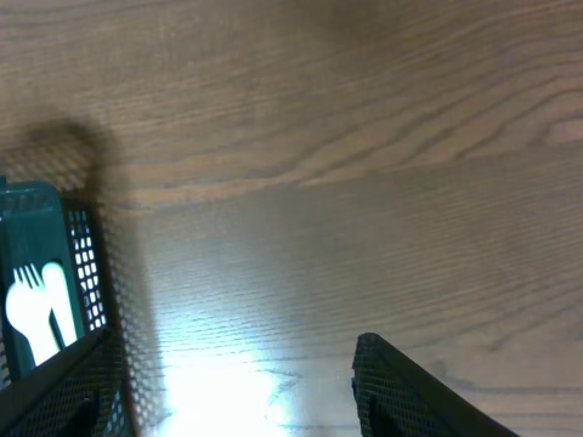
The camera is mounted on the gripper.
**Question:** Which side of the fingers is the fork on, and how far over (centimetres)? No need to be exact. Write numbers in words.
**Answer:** Twenty centimetres left

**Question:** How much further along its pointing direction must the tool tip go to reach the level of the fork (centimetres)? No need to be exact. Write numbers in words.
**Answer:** Twenty-four centimetres

